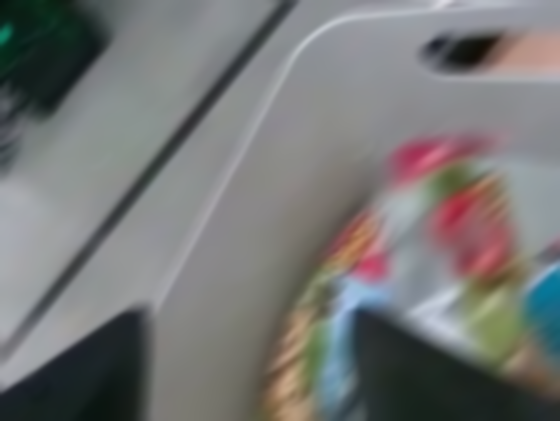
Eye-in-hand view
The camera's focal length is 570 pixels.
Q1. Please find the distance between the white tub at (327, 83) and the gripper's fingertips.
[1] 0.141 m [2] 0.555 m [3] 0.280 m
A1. [1] 0.141 m

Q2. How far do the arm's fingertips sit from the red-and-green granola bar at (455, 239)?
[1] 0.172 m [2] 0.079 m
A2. [2] 0.079 m

